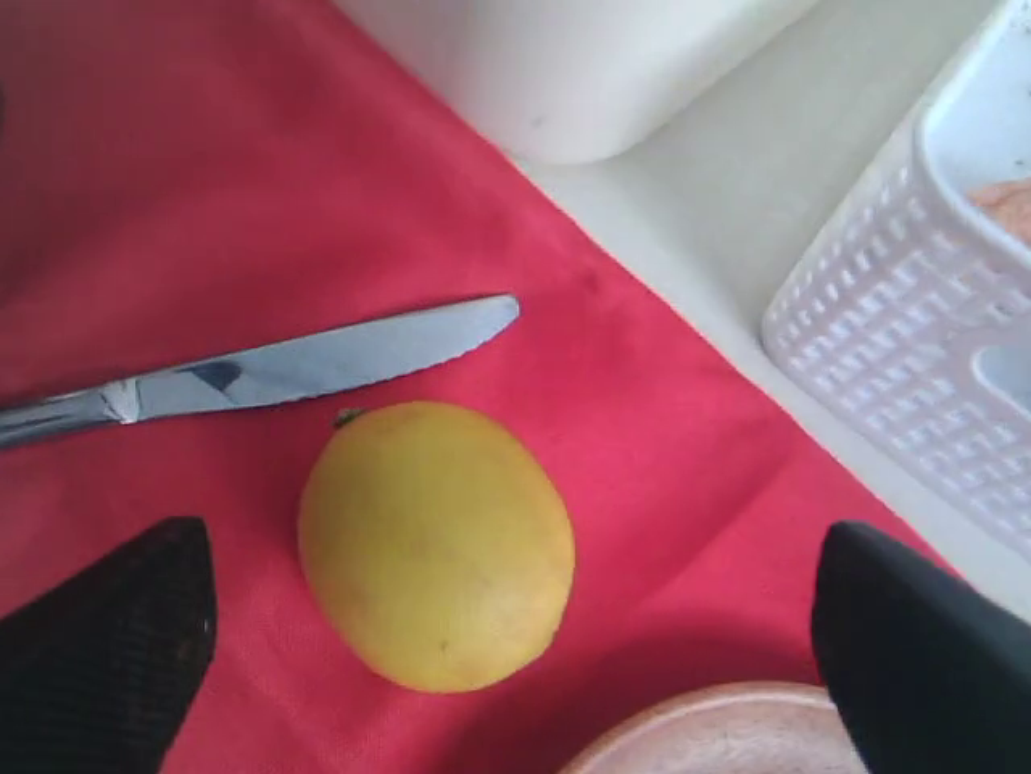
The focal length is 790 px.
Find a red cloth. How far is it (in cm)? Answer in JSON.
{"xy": [227, 176], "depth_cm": 22.1}
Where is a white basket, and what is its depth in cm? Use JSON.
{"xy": [899, 321], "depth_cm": 18.1}
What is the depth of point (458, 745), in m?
0.17
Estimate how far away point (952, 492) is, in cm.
21.7
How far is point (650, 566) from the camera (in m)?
0.20
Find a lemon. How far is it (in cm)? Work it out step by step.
Location: (438, 532)
Endpoints: (353, 420), (518, 668)
Apparent size = √((518 − 353)² + (668 − 420)²) = 298 px
Actual size ≈ 5.9 cm
Depth = focal length × actual size / apparent size = 790 × 5.9 / 298 = 15.6 cm
